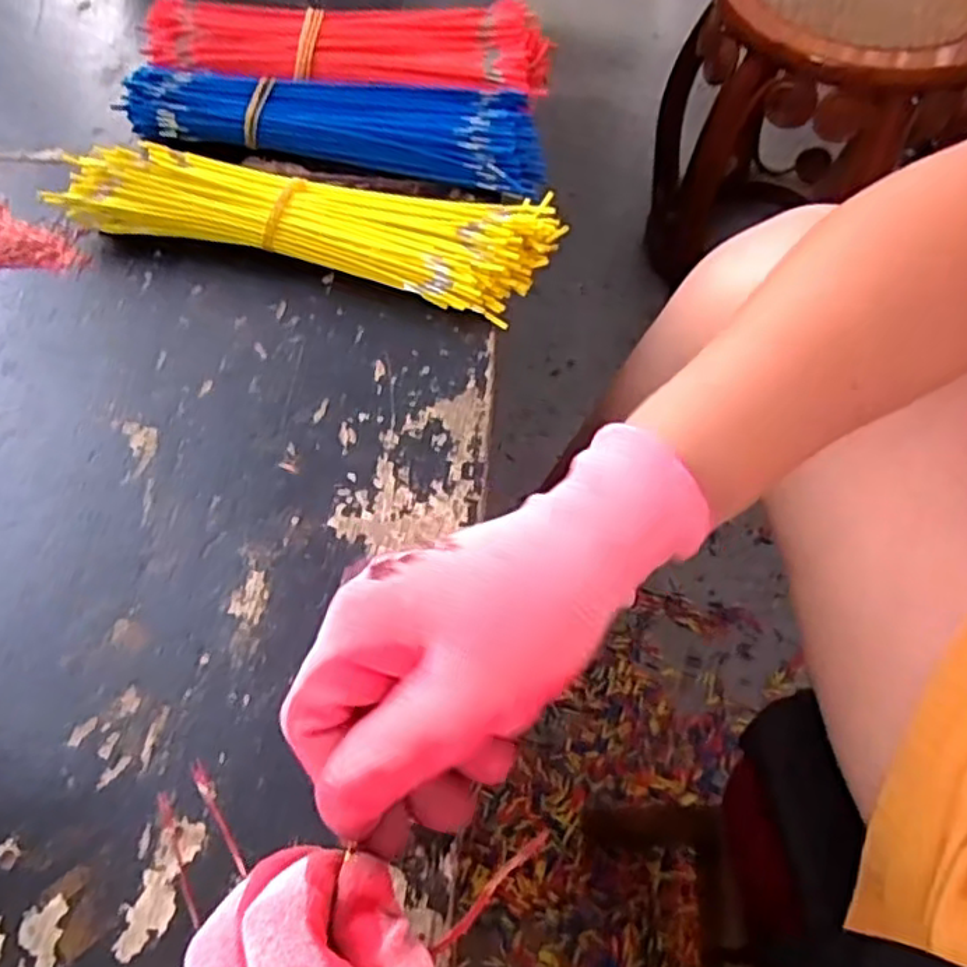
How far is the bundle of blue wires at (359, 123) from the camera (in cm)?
48.2
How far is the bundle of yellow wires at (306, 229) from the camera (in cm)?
43.7
